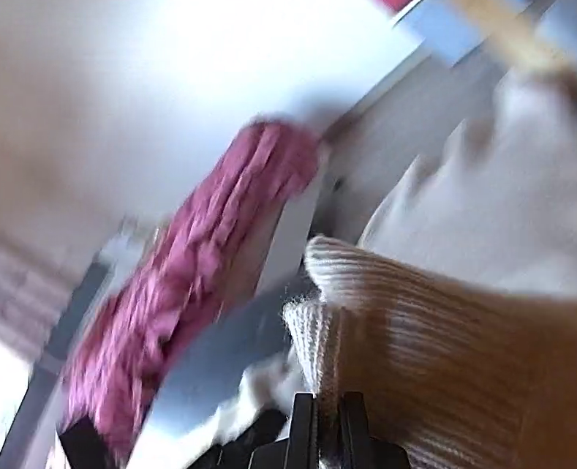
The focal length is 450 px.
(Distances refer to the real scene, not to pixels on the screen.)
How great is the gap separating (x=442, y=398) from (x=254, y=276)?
137.0 centimetres

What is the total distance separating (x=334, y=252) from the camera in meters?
0.152

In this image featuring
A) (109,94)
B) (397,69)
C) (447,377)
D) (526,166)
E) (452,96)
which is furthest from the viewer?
(109,94)

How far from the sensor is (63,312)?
304.5cm

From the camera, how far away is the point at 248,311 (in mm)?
523

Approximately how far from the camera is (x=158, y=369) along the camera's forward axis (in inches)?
44.72

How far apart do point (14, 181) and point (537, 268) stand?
13.182 feet

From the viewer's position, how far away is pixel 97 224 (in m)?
3.590

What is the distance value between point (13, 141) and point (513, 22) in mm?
4079

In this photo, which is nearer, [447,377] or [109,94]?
[447,377]

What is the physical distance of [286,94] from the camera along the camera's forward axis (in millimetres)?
2656

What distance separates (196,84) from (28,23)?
140.4 cm

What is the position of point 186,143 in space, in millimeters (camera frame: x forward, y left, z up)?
(3090, 720, 651)

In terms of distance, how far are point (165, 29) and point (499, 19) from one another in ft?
8.617

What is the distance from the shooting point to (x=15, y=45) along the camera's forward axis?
2704 millimetres

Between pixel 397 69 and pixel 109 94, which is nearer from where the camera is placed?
pixel 397 69

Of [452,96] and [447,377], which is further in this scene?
[452,96]

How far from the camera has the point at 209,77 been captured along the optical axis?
2678 mm

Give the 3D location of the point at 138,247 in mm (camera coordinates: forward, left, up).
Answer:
(3599, 1249, -87)

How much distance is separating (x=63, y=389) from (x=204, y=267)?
207.7cm

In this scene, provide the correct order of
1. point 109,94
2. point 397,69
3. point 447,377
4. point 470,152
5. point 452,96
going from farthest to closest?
point 109,94 > point 397,69 > point 452,96 > point 470,152 > point 447,377

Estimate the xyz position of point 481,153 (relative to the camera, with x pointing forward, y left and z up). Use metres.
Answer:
(0.267, -0.122, 0.055)

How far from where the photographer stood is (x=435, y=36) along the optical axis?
1.805m
